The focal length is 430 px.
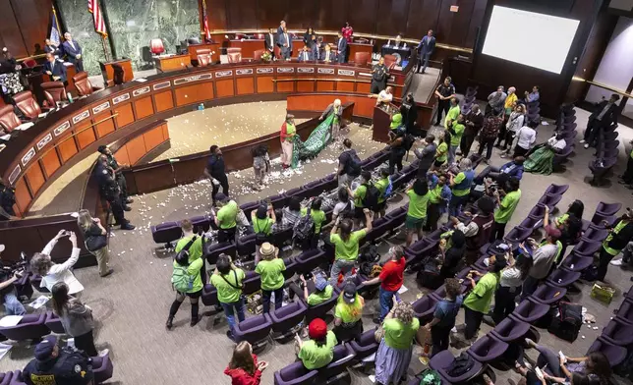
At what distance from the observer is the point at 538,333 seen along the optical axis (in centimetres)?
611

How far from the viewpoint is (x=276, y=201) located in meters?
8.68

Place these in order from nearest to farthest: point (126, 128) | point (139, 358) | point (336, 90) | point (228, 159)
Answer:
point (139, 358), point (228, 159), point (126, 128), point (336, 90)

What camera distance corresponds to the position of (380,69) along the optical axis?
44.2 feet

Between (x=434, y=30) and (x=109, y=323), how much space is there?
16.6m

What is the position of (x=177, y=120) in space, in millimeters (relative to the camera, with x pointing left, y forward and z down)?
(4429, 13805, -2300)

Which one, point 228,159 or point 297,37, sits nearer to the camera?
point 228,159

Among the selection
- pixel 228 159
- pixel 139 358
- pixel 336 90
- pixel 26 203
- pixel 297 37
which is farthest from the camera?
pixel 297 37

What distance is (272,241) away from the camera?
754cm

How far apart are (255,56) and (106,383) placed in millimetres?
12786

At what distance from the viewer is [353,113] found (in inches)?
559

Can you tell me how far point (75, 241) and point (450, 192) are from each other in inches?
254

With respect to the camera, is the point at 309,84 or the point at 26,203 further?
the point at 309,84

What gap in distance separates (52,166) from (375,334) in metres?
8.74

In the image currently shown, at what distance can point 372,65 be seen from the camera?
15023mm

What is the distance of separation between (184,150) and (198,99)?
122 inches

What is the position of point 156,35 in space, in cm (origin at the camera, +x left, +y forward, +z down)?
(624, 1694, -612)

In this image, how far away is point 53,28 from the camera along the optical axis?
546 inches

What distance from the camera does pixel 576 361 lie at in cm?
530

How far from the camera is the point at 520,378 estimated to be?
594cm

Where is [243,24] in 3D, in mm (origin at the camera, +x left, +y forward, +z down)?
(3204, 18969, -7375)

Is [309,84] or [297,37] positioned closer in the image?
[309,84]

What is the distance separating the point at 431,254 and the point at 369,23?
1435cm
